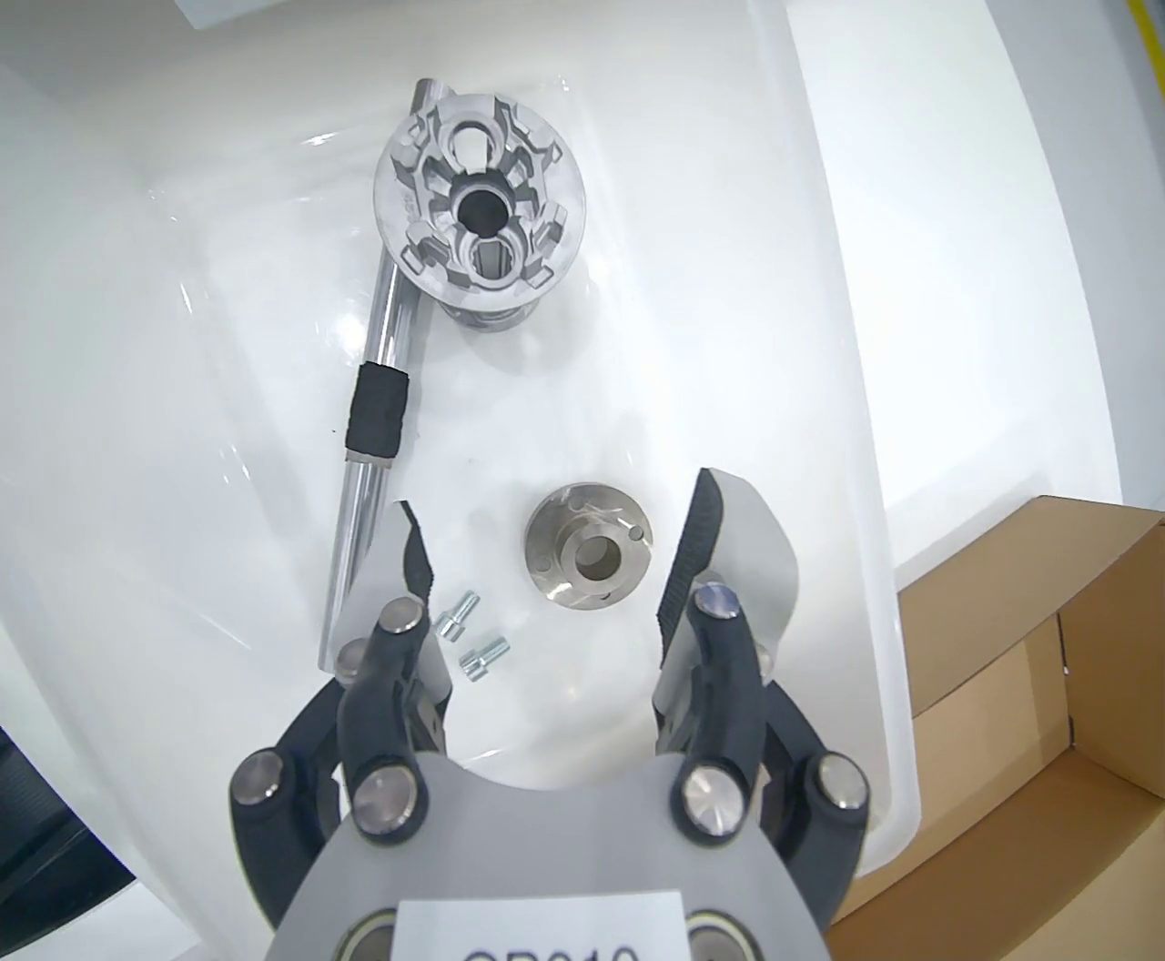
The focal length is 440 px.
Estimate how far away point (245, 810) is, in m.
0.065
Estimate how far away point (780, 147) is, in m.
0.189
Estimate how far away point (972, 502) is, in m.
0.229
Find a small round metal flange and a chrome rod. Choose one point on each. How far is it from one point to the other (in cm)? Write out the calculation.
Small round metal flange: at (589, 560), depth ≈ 19.3 cm
Chrome rod: at (368, 453), depth ≈ 16.6 cm
Offset in the image plane ≈ 9.7 cm
Depth offset = 19.3 − 16.6 = 2.7 cm
Straight-line distance = √(offset in the image plane² + depth offset²) = √(9.7² + 2.7²) = 10.1 cm
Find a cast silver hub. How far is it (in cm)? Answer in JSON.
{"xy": [479, 227], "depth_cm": 12.6}
